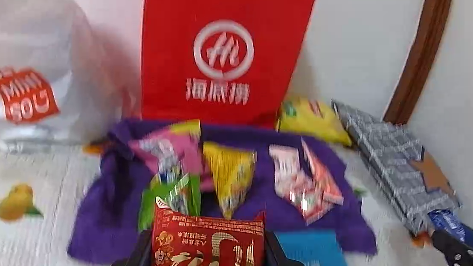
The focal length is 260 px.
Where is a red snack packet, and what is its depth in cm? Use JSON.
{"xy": [206, 262], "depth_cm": 9.4}
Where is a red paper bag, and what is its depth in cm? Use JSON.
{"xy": [222, 35], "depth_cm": 31.7}
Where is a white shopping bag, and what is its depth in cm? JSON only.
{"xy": [28, 60], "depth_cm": 23.7}
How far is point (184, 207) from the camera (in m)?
0.267
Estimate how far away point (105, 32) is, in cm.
38.6
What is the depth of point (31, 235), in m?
0.251
